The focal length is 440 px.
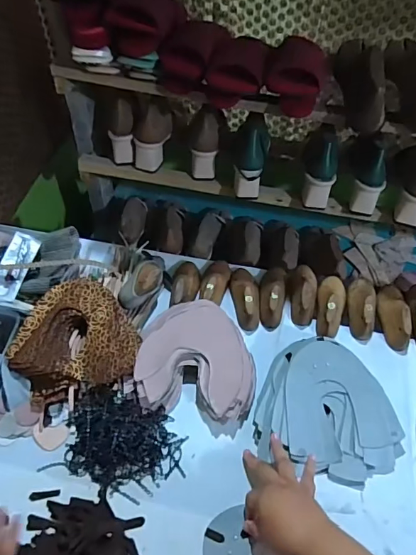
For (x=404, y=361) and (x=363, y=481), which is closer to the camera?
(x=363, y=481)

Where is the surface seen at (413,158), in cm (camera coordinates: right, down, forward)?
(39.9, -23.1, 84.6)

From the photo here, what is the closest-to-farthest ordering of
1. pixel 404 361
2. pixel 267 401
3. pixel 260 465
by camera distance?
pixel 260 465 → pixel 267 401 → pixel 404 361

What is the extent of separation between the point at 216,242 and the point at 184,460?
0.568 metres

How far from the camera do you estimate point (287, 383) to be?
677 millimetres

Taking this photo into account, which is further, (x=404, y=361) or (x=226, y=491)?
(x=404, y=361)

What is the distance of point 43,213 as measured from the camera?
122.0 cm

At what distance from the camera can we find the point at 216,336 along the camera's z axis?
0.716 metres

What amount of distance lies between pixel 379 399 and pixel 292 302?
0.739 feet

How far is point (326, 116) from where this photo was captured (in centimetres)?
71.6

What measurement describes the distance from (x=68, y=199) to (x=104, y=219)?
11.22 inches

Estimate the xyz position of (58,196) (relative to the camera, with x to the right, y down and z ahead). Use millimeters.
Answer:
(-436, -235, 1271)

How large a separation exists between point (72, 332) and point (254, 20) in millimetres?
777

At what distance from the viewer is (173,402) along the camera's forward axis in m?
0.700

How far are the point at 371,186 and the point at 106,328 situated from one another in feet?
1.783

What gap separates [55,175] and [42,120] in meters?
0.233

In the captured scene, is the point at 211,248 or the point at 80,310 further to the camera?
the point at 211,248

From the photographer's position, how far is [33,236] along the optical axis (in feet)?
2.723

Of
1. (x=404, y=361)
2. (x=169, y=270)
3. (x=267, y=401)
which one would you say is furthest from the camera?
(x=169, y=270)

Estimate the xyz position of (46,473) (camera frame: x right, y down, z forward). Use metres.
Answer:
(-0.231, 0.280, 0.622)

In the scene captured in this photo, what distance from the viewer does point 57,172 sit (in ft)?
4.230

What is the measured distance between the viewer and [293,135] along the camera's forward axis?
1134mm

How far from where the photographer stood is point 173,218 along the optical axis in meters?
1.040
